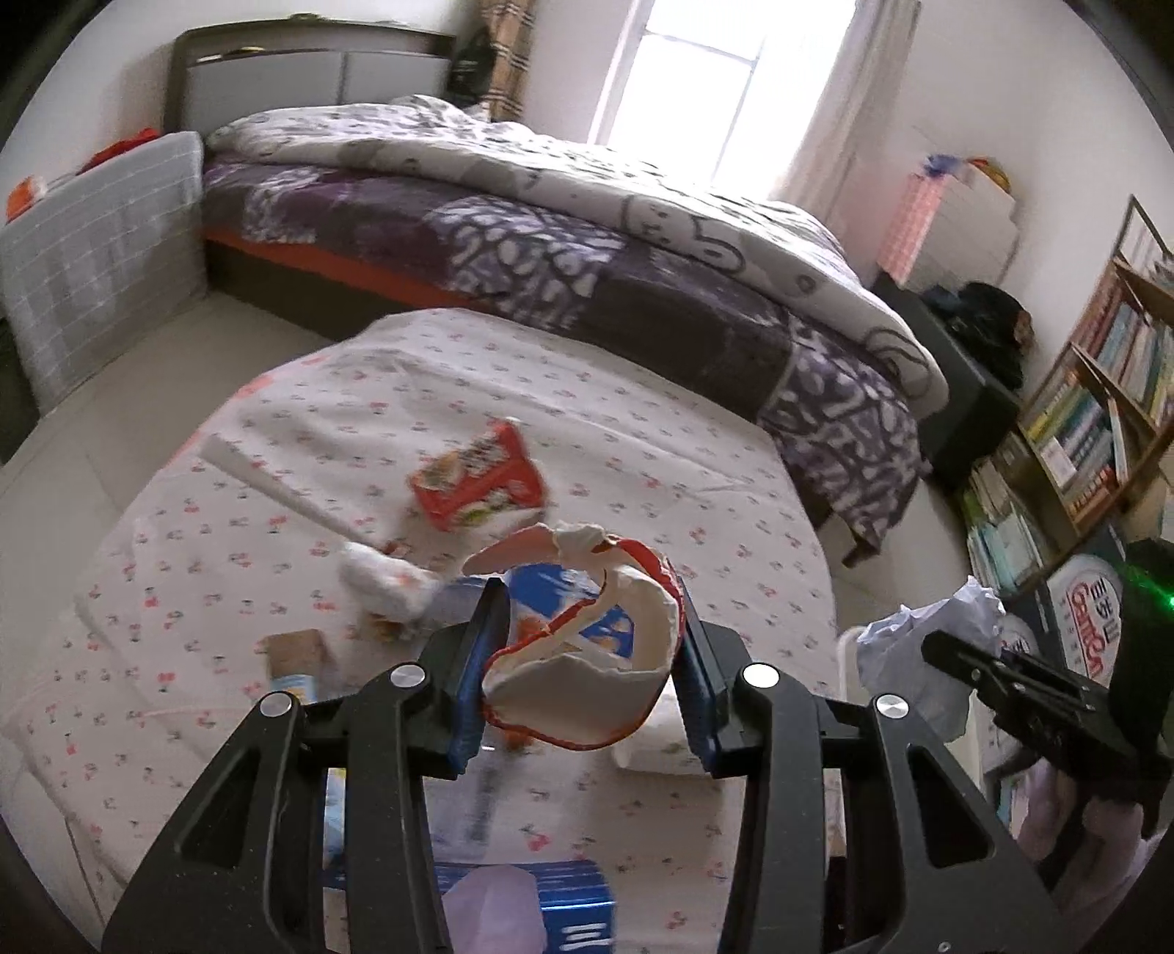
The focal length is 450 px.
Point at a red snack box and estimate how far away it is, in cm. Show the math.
Position in the image: (486, 478)
Edge pixels: (421, 508), (530, 458)
Size in the image = sqrt((530 - 421)**2 + (508 - 458)**2) = 120 px
True size ~ 8.3 cm
Distance from the camera = focal length * true size / size in the image = 450 * 8.3 / 120 = 31.1 cm
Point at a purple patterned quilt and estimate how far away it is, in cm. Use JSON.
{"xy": [569, 276], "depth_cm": 55.8}
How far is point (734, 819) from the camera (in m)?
0.224
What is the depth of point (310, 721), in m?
0.065
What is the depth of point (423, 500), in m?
0.290
